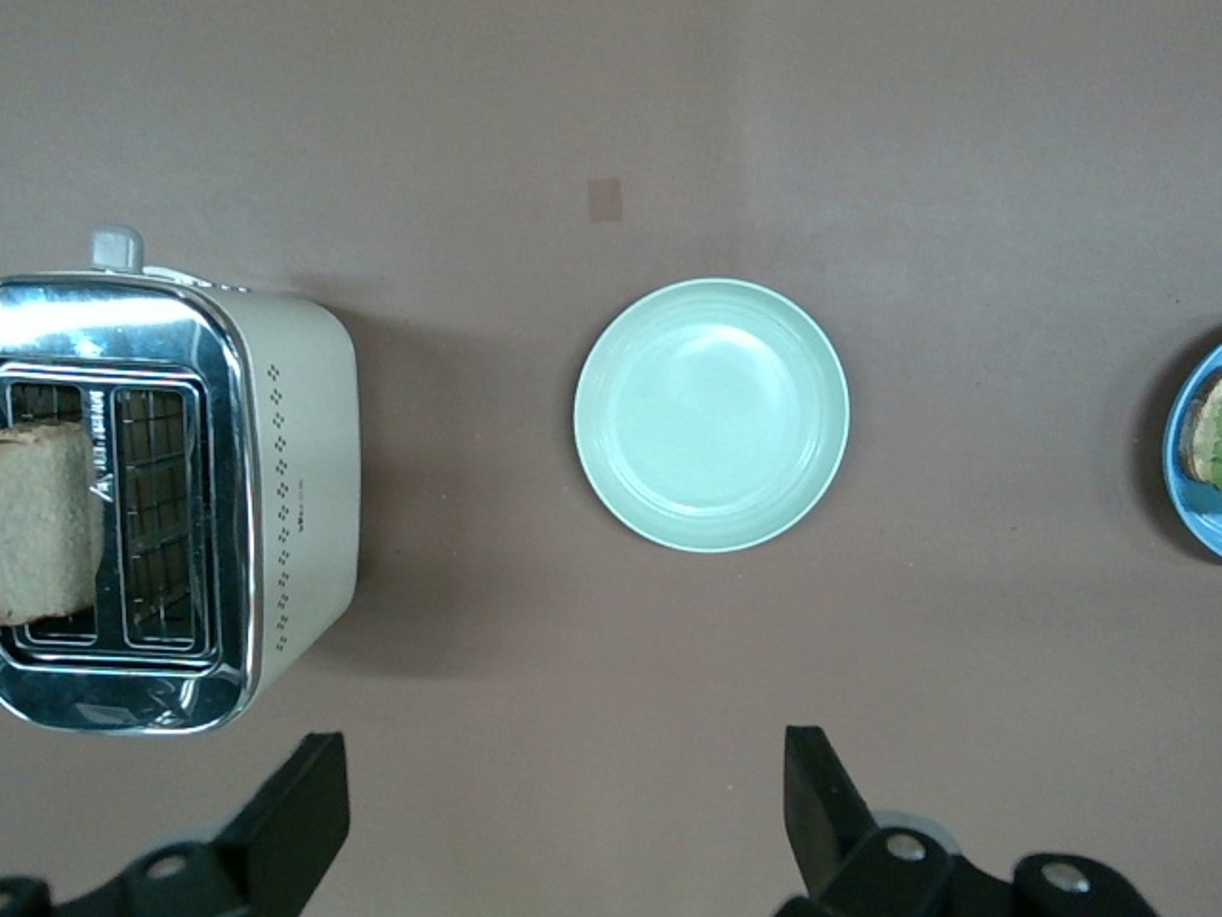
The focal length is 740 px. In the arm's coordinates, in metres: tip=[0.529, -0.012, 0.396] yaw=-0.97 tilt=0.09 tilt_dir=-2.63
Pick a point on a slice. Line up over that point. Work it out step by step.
Slice: pixel (48, 507)
Going straight down, the gripper lands at: (607, 458)
Error right in the picture ≈ -0.281 m
Error up in the picture ≈ 0.009 m (as if seen from straight overhead; perspective puts the point's pixel below the landing spot)
Picture right, in the arm's axes = (cos(yaw), sin(yaw)) = (cos(-0.97), sin(-0.97)) = (0.565, -0.825)
Picture up, in the arm's axes = (-sin(yaw), cos(yaw)) = (0.825, 0.565)
Move = error right × picture right + error up × picture up = -0.281 × (0.565, -0.825) + 0.009 × (0.825, 0.565) = (-0.151, 0.237) m
Goal = tip + move = (0.529, -0.012) + (-0.151, 0.237) = (0.378, 0.225) m
Length of the move = √((-0.151)² + 0.237²) = 0.281 m
Lined up to begin with (within 0.02 m)? 0.281 ≥ 0.02, so no
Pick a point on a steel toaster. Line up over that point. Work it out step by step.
Steel toaster: pixel (210, 392)
Going straight down, the gripper lands at: (607, 458)
Error right in the picture ≈ -0.195 m
Error up in the picture ≈ 0.066 m
Picture right, in the arm's axes = (cos(yaw), sin(yaw)) = (cos(-0.97), sin(-0.97)) = (0.565, -0.825)
Picture up, in the arm's axes = (-sin(yaw), cos(yaw)) = (0.825, 0.565)
Move = error right × picture right + error up × picture up = -0.195 × (0.565, -0.825) + 0.066 × (0.825, 0.565) = (-0.056, 0.198) m
Goal = tip + move = (0.529, -0.012) + (-0.056, 0.198) = (0.473, 0.186) m
Length of the move = √((-0.056)² + 0.198²) = 0.206 m
Lined up to begin with (within 0.02 m)? 0.206 ≥ 0.02, so no
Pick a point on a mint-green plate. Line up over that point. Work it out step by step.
Mint-green plate: pixel (711, 411)
Going straight down, the gripper lands at: (607, 458)
Error right in the picture ≈ 0.077 m
Error up in the picture ≈ 0.032 m
Picture right, in the arm's axes = (cos(yaw), sin(yaw)) = (cos(-0.97), sin(-0.97)) = (0.565, -0.825)
Picture up, in the arm's axes = (-sin(yaw), cos(yaw)) = (0.825, 0.565)
Move = error right × picture right + error up × picture up = 0.077 × (0.565, -0.825) + 0.032 × (0.825, 0.565) = (0.070, -0.045) m
Goal = tip + move = (0.529, -0.012) + (0.070, -0.045) = (0.599, -0.057) m
Length of the move = √(0.070² + (-0.045)²) = 0.083 m
Lined up to begin with (within 0.02 m)? 0.083 ≥ 0.02, so no
